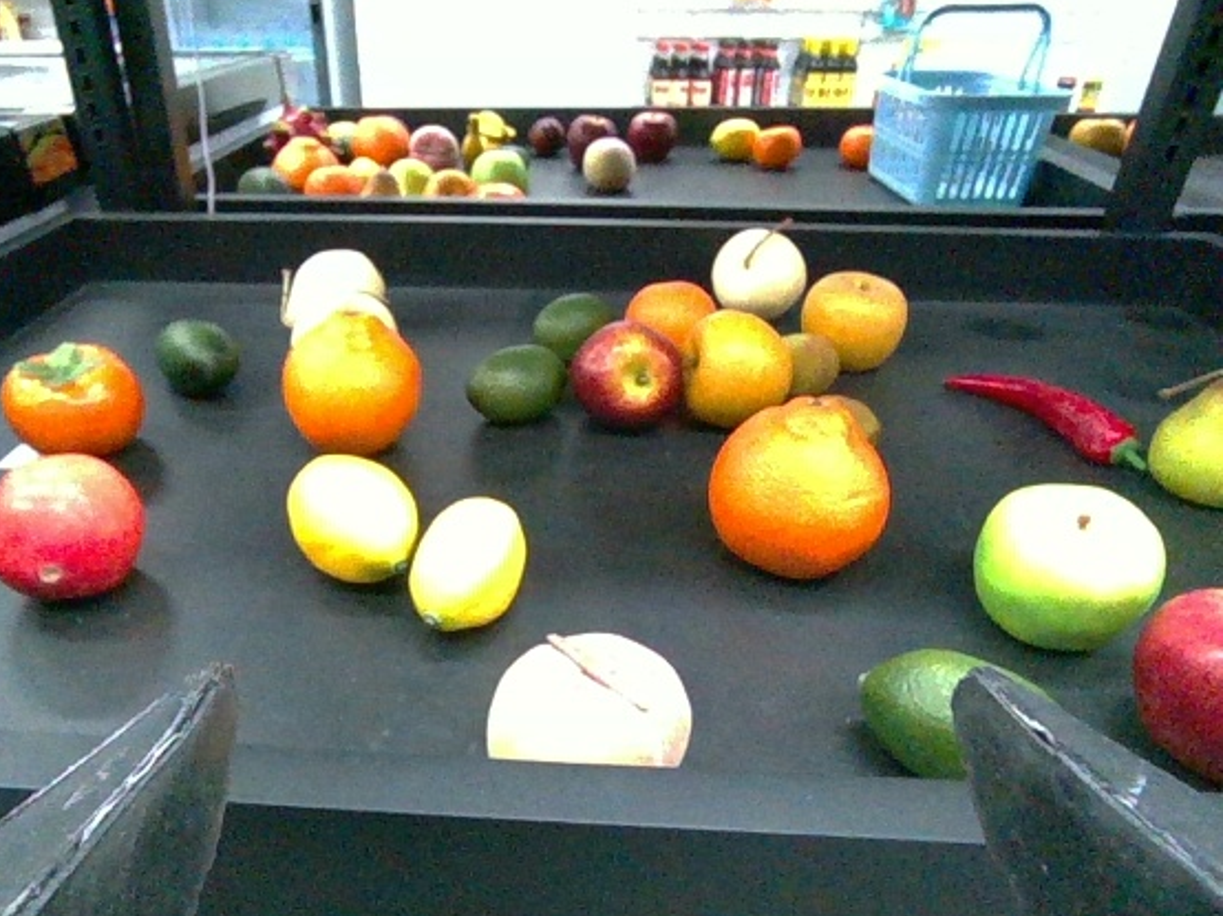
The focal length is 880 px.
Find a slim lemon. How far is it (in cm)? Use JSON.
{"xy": [469, 563], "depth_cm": 45.4}
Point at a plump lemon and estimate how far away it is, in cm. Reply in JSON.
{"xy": [352, 519], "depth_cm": 48.2}
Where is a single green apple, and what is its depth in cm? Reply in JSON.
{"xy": [1069, 563], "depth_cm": 42.1}
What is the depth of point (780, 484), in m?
0.479
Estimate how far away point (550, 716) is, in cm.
35.6
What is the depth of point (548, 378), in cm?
67.8
